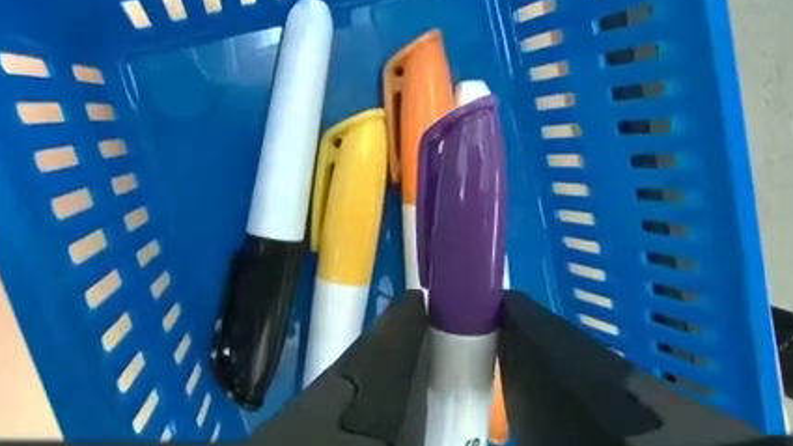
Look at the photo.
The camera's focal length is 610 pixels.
1. Say the move that gets the fingers lined up with the blue basket at (653,111). (Unit: m) Tell me briefly.
Just 0.038 metres to the right and 0.032 metres up.
2. the move, not forward, that aims the claw at the purple-capped marker at (456,223) in m? Tell me briefly.
Shift it 0.002 metres to the left and 0.019 metres up.
3. What's the distance from my viewpoint to the blue basket at (653,111) in m? Tell me briefly.
Looks like 0.116 metres.
4. distance camera the purple-capped marker at (456,223)
(Unit: m) Tell me briefly.
0.096 metres, roughly.
